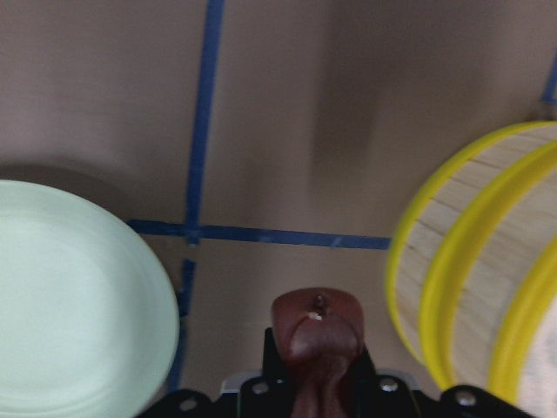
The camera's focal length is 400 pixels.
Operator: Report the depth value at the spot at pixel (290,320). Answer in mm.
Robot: 121 millimetres
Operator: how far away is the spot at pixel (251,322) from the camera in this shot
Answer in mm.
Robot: 309 millimetres
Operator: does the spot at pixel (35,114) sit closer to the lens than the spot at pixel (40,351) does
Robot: yes
